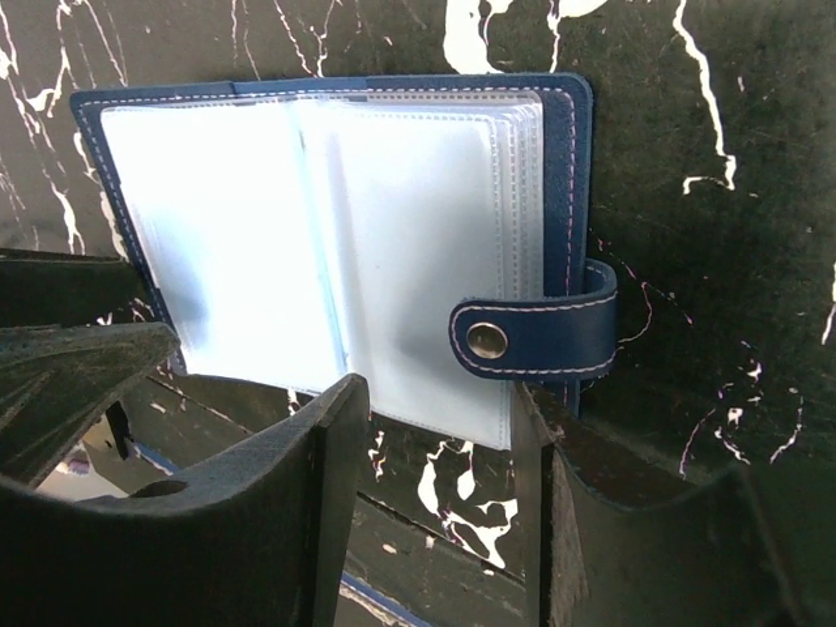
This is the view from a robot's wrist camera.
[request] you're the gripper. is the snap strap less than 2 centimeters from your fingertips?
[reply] nope
